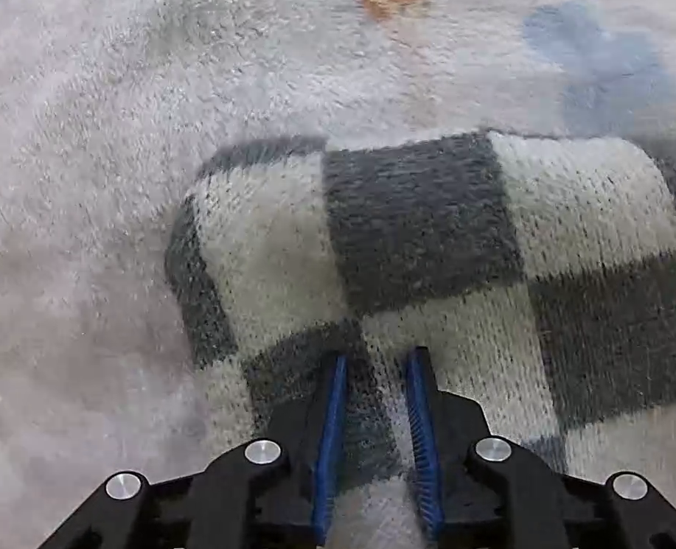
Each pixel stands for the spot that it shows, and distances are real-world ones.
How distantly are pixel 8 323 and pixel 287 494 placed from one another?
20.4 centimetres

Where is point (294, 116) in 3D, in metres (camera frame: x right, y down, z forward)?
(-0.020, -0.068, 0.187)

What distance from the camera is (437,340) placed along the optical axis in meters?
0.14

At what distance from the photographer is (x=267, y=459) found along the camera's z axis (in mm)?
79

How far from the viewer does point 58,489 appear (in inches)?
7.48

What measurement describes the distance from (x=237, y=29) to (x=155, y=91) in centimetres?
4.9

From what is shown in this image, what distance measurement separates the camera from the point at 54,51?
0.643ft

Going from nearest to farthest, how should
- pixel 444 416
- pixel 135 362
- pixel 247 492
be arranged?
pixel 247 492, pixel 444 416, pixel 135 362

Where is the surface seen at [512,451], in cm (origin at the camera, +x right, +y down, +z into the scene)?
(3.3, 3.5, 7.9)

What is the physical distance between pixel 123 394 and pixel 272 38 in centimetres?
18.0

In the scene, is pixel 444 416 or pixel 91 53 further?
pixel 91 53

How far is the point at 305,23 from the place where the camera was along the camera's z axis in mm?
190

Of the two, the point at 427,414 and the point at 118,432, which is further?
the point at 118,432

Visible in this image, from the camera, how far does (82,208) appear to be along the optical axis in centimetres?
19.1

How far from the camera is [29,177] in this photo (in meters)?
0.19

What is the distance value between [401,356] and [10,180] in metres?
0.22

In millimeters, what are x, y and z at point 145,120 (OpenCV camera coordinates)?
(-92, -71, 191)

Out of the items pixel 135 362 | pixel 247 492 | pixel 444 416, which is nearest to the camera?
pixel 247 492

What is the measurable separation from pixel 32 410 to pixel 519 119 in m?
0.28

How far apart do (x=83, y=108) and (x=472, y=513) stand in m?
0.23

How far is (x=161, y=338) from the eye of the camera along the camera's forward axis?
0.19 meters

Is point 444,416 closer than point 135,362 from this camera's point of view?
Yes

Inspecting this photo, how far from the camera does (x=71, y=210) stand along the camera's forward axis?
0.626 feet
